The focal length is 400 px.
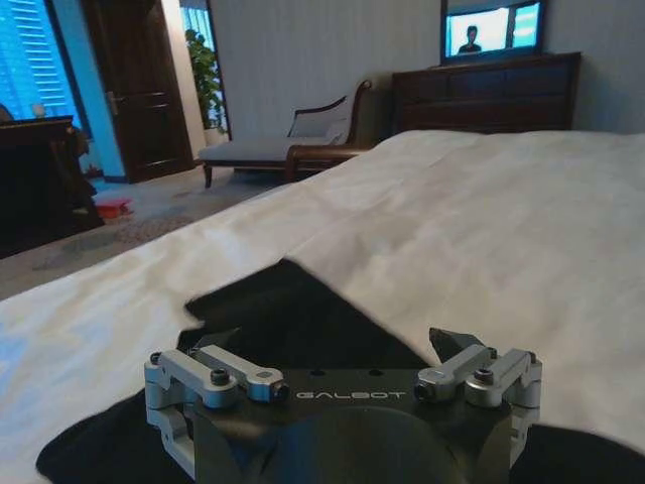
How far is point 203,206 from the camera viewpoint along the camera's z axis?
127.32 inches

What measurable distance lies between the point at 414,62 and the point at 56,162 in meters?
2.836

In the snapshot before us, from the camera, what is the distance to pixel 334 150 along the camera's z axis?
5.436 feet

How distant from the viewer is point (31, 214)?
2750 mm

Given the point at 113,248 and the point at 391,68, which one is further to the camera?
the point at 391,68

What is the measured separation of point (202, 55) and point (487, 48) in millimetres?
3650

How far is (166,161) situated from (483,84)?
3602 mm

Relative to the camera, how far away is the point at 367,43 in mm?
3328

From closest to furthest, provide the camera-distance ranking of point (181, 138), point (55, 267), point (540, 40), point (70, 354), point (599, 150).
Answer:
point (70, 354) < point (599, 150) < point (55, 267) < point (540, 40) < point (181, 138)

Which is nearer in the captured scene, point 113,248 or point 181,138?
point 113,248

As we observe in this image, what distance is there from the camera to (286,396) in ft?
0.398

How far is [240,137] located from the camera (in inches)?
172.52

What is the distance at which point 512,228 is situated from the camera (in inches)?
19.57

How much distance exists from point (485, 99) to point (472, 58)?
0.569 metres

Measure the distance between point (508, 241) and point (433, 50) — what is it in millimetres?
3107

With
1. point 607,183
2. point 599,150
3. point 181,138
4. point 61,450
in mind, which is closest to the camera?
point 61,450

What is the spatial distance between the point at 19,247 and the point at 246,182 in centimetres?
196.3

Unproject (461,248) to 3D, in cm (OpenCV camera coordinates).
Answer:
(16.7, 0.4, 46.0)

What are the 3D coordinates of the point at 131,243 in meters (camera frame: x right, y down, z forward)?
(-1.199, -0.010, 2.528)

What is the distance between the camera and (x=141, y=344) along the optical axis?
33.9 centimetres

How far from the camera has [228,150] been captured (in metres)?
3.597

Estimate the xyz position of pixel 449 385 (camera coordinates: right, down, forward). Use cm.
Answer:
(4.1, 4.3, 12.1)

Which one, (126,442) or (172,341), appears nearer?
(126,442)
